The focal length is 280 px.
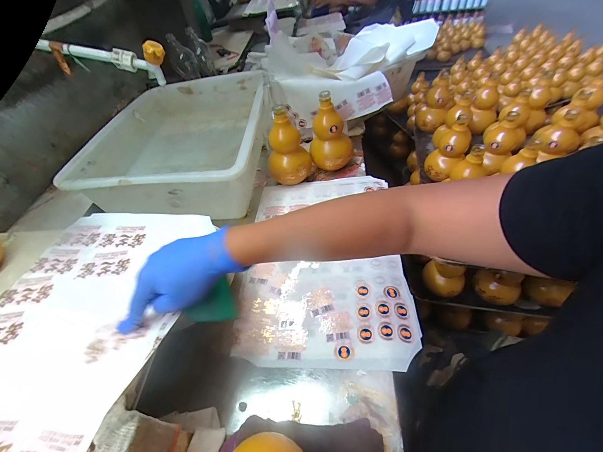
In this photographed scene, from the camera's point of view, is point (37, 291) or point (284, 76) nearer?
point (37, 291)

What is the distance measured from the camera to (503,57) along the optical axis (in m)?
1.45

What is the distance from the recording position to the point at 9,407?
0.29m

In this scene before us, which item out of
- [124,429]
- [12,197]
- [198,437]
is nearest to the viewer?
[124,429]

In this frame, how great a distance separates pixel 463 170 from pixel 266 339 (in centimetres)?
52.7

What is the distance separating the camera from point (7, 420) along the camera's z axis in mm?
278

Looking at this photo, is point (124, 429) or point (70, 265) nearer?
point (124, 429)

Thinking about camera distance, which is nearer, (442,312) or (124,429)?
(124,429)

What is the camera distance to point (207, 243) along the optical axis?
0.30 m

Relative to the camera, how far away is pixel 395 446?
1.067 ft

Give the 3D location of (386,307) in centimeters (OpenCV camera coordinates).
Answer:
(13.2, 12.6, 43.7)

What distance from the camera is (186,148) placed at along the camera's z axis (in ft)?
2.37

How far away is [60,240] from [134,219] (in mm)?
118

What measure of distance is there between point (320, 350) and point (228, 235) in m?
0.23

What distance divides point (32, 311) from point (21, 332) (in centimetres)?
2.7

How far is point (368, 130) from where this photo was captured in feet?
5.07

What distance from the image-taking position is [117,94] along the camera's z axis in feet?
3.43

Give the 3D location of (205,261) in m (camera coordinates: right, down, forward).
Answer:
(-0.098, 0.036, 0.289)

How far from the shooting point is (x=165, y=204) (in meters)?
0.56

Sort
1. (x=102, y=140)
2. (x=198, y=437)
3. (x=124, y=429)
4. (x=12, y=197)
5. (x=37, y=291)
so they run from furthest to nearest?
(x=12, y=197), (x=102, y=140), (x=37, y=291), (x=198, y=437), (x=124, y=429)

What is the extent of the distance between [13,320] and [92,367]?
0.15 m

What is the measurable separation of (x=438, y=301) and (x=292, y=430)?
55.4cm

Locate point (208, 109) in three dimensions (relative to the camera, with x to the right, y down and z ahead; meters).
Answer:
(-0.264, -0.328, 0.797)
